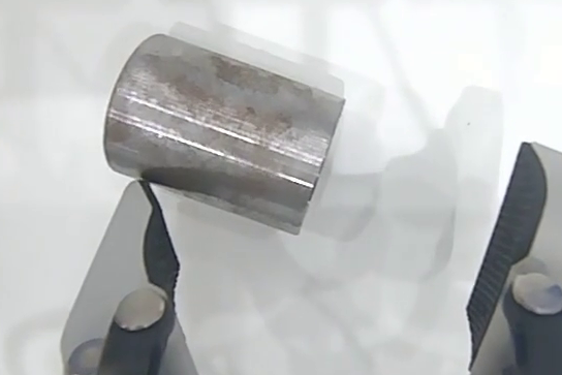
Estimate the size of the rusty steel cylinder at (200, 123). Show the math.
True span ≈ 5.2 cm
Endpoints: (112, 92), (322, 167)
Span in pixels = √((322 − 112)² + (167 − 92)²) = 223 px
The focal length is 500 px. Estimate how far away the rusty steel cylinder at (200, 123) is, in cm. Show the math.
Depth = focal length × true span / span in pixels = 500 × 5.2 / 223 = 11.7 cm
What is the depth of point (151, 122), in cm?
11.6
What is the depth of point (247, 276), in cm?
16.1
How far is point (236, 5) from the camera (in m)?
0.14
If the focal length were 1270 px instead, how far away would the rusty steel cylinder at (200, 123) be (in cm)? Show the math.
Depth = focal length × true span / span in pixels = 1270 × 5.2 / 223 = 29.6 cm
